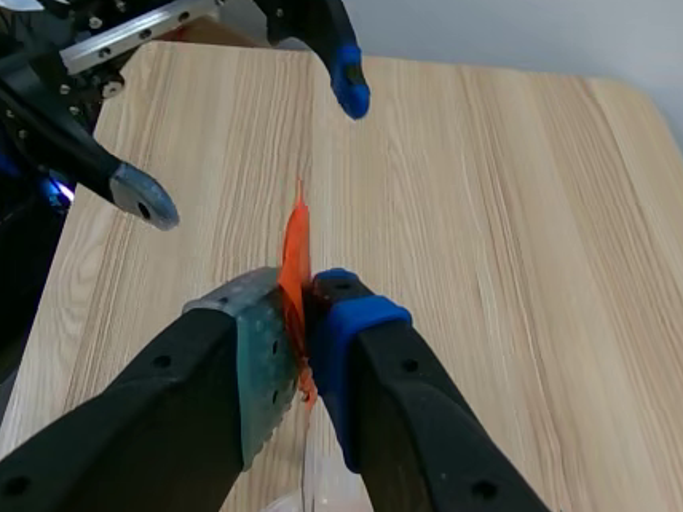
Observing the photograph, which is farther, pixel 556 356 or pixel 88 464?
pixel 556 356

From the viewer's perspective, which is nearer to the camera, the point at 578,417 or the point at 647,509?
the point at 647,509

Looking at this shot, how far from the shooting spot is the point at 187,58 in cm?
67.2

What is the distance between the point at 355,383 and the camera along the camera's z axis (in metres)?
0.105

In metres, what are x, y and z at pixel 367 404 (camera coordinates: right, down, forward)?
(0.004, 0.023, 0.096)

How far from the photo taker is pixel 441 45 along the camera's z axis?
81.7 centimetres

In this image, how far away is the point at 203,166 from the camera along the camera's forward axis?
1.890ft

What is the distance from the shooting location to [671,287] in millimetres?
536

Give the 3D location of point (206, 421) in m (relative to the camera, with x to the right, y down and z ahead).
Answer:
(-0.020, 0.025, 0.093)

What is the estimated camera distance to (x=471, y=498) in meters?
0.063

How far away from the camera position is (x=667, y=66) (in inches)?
27.08

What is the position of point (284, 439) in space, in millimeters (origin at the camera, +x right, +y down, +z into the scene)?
(-38, 125, 421)

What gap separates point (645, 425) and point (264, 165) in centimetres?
38.8

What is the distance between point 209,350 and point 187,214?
0.462 metres

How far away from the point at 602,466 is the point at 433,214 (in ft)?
0.832

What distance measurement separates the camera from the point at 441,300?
50.7 centimetres

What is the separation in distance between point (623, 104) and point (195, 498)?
0.727 metres

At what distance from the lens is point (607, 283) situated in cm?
53.3

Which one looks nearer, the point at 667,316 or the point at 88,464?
the point at 88,464

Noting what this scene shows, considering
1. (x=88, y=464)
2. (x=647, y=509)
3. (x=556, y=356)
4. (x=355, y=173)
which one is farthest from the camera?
(x=355, y=173)

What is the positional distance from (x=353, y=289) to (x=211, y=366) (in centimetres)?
3.4

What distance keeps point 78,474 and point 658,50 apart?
2.522 feet

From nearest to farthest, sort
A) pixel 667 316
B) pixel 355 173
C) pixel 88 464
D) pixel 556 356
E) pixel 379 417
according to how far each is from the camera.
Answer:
1. pixel 88 464
2. pixel 379 417
3. pixel 556 356
4. pixel 667 316
5. pixel 355 173
